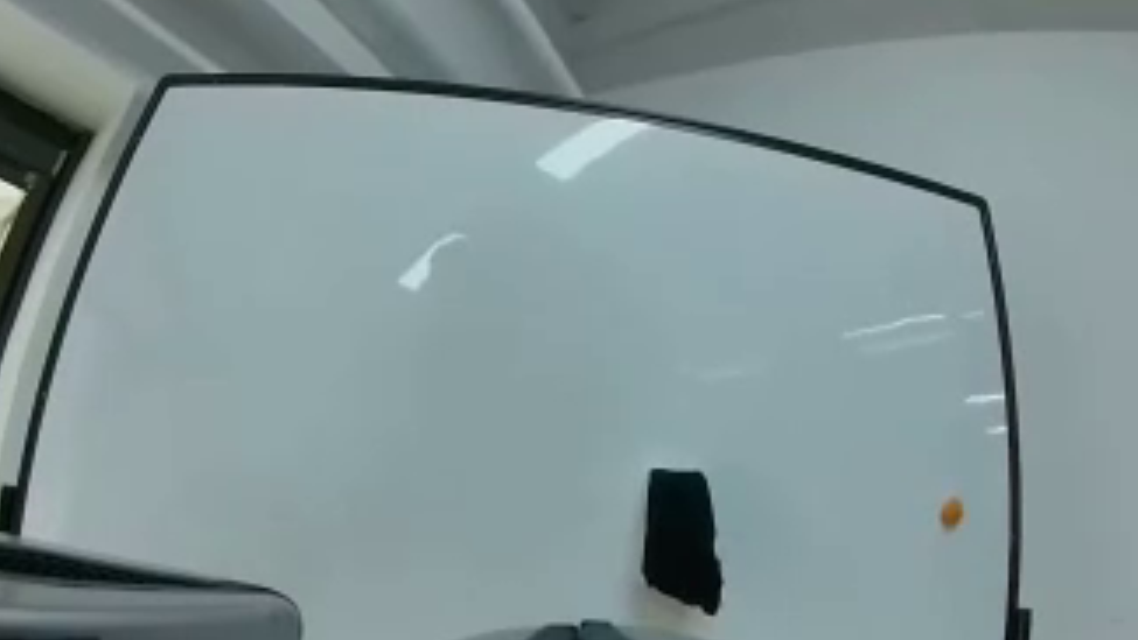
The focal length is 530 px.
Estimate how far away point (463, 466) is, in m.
0.50
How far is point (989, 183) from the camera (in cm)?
110.1
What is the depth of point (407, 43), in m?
0.87
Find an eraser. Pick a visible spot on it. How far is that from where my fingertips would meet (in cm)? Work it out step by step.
Where the fingertips would meet: pixel (549, 601), depth ≈ 10.7 cm
Eraser: pixel (677, 540), depth ≈ 46.9 cm
Ahead = object depth - fingertip depth = 46.9 - 10.7 = 36.2 cm
Right of the fingertips ≈ 9.5 cm
Down from the fingertips ≈ 12.0 cm
Straight-line distance = sqrt(ahead^2 + right^2 + down^2) = sqrt(36.2^2 + 9.5^2 + 12.0^2) = 39.3 cm
